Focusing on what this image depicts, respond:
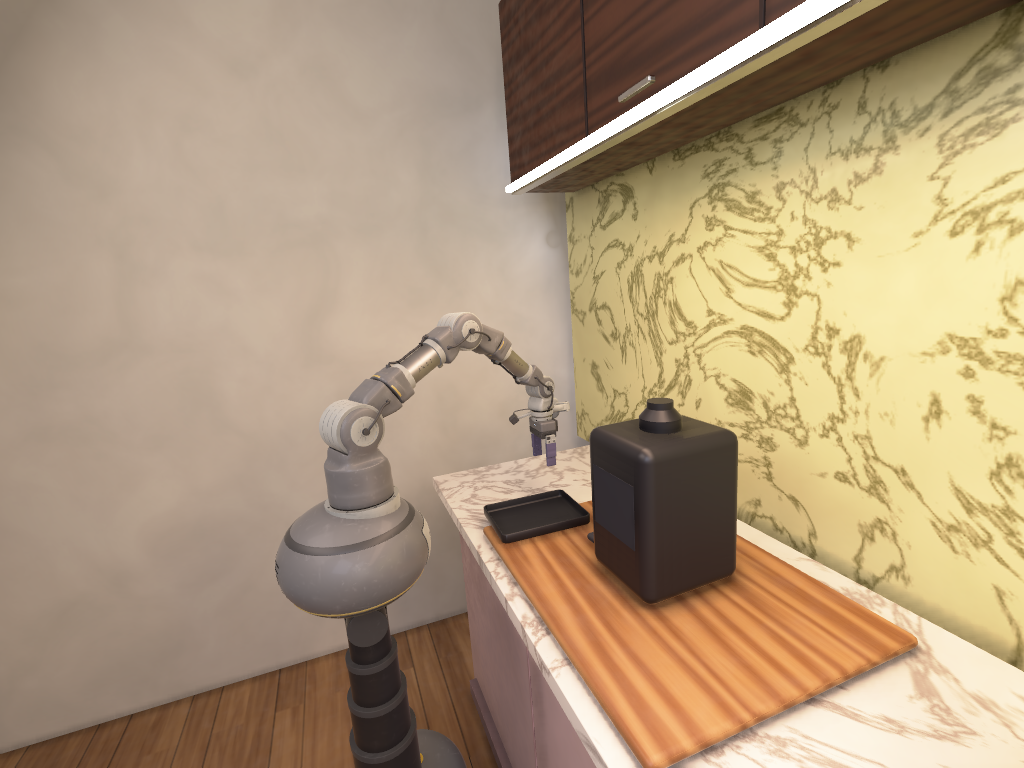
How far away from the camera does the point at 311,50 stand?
184.0cm

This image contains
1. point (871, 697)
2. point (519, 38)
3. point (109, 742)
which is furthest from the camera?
point (109, 742)

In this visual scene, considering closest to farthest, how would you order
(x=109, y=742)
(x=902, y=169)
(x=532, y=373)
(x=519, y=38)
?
(x=902, y=169), (x=532, y=373), (x=519, y=38), (x=109, y=742)

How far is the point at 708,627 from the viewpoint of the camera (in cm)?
93.3

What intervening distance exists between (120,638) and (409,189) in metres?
2.133

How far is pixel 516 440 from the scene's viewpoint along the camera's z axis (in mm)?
2403

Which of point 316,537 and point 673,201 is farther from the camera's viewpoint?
point 673,201

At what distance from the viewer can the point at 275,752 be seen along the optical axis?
1772mm

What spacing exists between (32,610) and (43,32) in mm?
2001

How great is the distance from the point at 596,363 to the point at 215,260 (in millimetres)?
1538

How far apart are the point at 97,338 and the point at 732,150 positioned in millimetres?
2155

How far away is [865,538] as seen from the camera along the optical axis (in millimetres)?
1078

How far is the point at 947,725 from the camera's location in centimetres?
73.0

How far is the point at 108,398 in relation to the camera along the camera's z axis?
1791 millimetres

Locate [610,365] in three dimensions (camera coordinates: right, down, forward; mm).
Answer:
(397, -75, 1974)

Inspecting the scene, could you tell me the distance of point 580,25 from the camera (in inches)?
52.83

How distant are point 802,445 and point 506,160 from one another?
1666mm

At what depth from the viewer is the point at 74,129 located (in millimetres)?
1638

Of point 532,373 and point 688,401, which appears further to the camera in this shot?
point 688,401

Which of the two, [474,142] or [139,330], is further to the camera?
[474,142]

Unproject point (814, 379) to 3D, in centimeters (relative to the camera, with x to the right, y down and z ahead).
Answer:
(70.4, -1.0, 114.0)

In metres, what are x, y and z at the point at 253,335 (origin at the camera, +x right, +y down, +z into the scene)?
(-1.016, -0.191, 1.925)

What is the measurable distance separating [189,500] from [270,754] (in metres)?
0.980
